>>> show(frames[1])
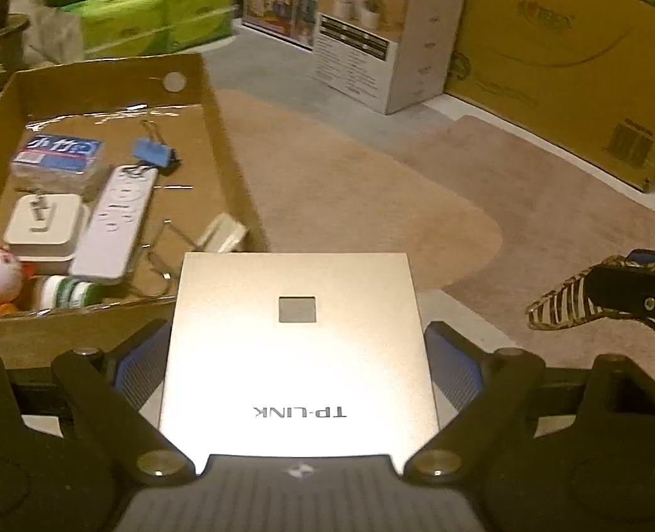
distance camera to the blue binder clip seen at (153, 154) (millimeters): 395
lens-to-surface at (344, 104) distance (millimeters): 550
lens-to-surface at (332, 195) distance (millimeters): 420
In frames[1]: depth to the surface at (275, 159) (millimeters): 447
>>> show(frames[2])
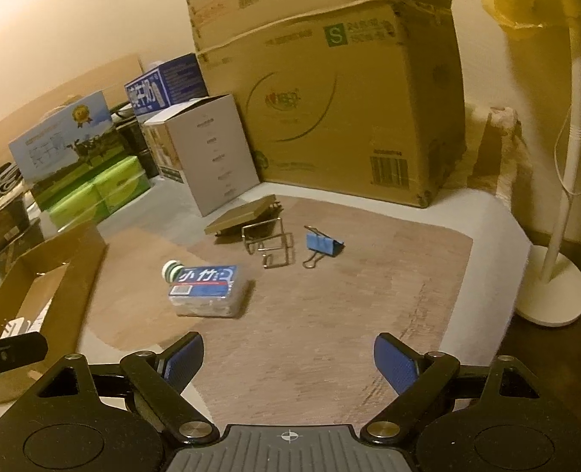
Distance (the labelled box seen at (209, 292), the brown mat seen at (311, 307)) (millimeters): 109
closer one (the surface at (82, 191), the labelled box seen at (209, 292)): labelled box seen at (209, 292)
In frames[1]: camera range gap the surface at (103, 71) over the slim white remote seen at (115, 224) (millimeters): 103
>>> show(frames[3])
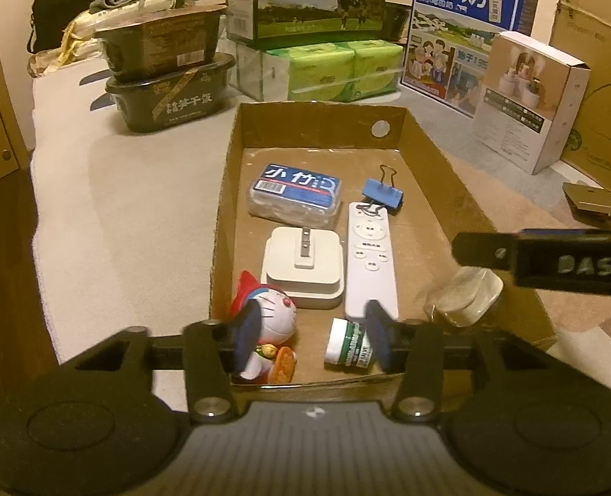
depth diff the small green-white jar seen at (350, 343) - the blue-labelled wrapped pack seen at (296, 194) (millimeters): -100
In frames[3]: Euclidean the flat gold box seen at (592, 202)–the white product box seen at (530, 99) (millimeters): 172
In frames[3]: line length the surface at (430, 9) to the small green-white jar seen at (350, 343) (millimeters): 621
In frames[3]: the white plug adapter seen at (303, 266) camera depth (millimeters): 259
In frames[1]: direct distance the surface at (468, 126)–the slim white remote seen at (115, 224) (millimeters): 429
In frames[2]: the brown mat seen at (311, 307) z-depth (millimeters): 320
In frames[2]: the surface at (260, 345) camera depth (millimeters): 295
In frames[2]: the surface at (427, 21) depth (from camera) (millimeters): 331
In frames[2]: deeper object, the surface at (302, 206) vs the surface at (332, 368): surface at (302, 206)
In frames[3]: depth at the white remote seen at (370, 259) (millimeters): 285
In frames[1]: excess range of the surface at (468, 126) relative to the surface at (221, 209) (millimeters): 170
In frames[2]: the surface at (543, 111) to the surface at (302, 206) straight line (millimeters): 765
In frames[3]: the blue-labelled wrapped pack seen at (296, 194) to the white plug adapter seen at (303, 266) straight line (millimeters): 86
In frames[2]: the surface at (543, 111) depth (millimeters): 633
